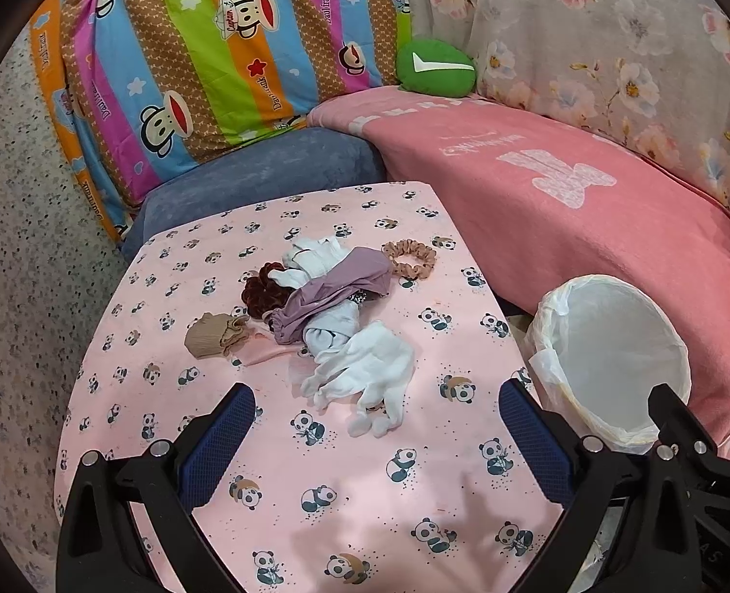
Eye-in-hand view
Of the panda cloth at [321, 488] and the surface at [422, 368], the shallower in depth is the panda cloth at [321, 488].
The surface at [440, 91] lies at a distance from the panda cloth at [321, 488] of about 134.9 cm.
Between the surface at [151, 282] and the surface at [440, 91], the greater distance from the camera belongs to the surface at [440, 91].
The distance between the lens and the surface at [521, 114] is 80.5 cm.
